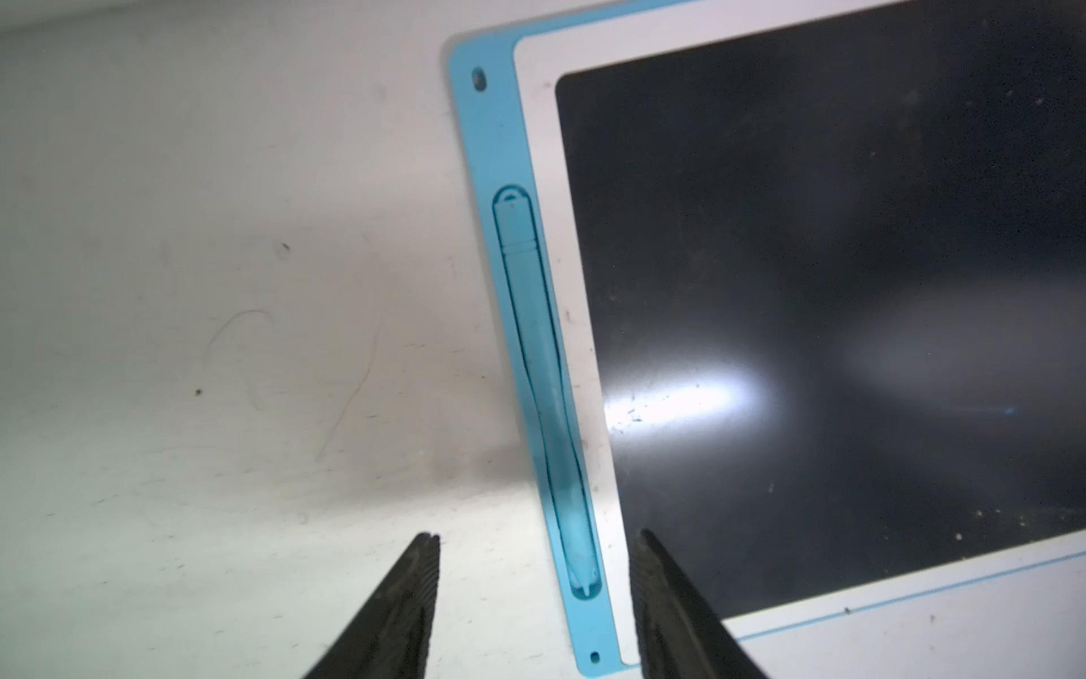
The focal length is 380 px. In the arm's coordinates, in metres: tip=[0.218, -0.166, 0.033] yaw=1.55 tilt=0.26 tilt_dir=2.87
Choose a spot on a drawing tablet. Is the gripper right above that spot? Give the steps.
Drawing tablet: at (822, 294)
Going straight down, the gripper lands at: (531, 484)
Error right in the image ≈ 0.086 m
Error up in the image ≈ 0.056 m
Image right, in the arm's axes = (cos(yaw), sin(yaw)) = (cos(1.55), sin(1.55)) = (0.021, 1.000)
Image up, in the arm's axes = (-sin(yaw), cos(yaw)) = (-1.000, 0.021)
Move = error right × image right + error up × image up = 0.086 × (0.021, 1.000) + 0.056 × (-1.000, 0.021) = (-0.054, 0.087) m
New position = tip + move = (0.218, -0.166) + (-0.054, 0.087) = (0.164, -0.079) m
Length of the move = √((-0.054)² + 0.087²) = 0.102 m
Lined up (within 0.02 m)? 0.102 ≥ 0.02, so no
